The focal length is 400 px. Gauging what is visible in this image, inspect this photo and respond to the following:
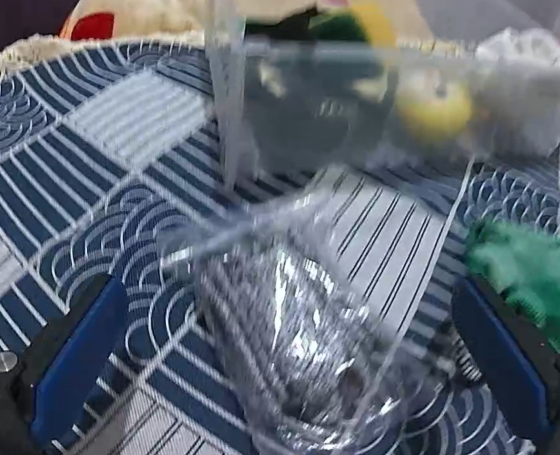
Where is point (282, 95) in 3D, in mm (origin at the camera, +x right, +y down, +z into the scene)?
(1, -55, 159)

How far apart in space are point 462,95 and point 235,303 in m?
0.152

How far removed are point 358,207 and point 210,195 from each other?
74 mm

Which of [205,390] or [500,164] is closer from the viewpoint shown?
[205,390]

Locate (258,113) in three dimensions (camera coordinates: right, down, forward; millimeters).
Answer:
(-9, -48, 164)

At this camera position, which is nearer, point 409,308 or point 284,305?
point 284,305

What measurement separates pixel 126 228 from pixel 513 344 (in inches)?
6.26

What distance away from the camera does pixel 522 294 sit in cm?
14.3

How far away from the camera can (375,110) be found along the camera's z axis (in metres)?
0.180

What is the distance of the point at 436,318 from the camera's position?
16.3 cm

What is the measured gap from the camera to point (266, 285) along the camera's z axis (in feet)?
0.445

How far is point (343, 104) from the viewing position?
17.1 cm

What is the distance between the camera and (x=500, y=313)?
3.41 inches

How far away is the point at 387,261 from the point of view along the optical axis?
18.0 centimetres

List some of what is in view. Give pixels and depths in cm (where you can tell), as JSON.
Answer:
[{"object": "patchwork cushion", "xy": [162, 1], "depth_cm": 54.1}, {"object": "clear plastic bin", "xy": [226, 84]}, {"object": "cloth-covered table", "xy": [46, 187], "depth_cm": 18.1}]

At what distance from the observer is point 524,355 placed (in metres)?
0.072

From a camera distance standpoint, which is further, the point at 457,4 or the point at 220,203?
the point at 457,4

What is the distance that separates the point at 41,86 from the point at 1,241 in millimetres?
129
